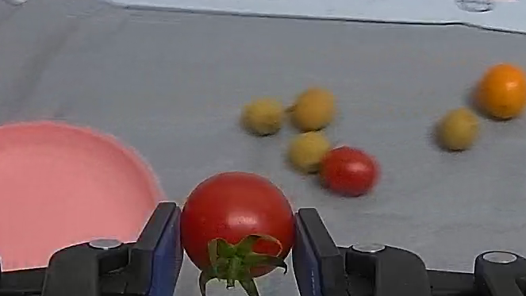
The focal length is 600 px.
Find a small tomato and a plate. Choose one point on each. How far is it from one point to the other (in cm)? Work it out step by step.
Small tomato: at (347, 169), depth ≈ 35.2 cm
Plate: at (21, 160), depth ≈ 38.7 cm
Offset across the image ≈ 21.5 cm
Depth offset = 38.7 − 35.2 = 3.5 cm
Straight-line distance = √(offset across the image² + depth offset²) = √(21.5² + 3.5²) = 21.8 cm
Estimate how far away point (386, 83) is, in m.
0.440
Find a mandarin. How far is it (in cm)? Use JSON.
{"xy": [503, 92], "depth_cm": 38.4}
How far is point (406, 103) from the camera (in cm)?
42.1
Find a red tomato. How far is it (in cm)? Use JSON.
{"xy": [238, 233], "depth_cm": 12.9}
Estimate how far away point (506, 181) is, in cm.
35.1
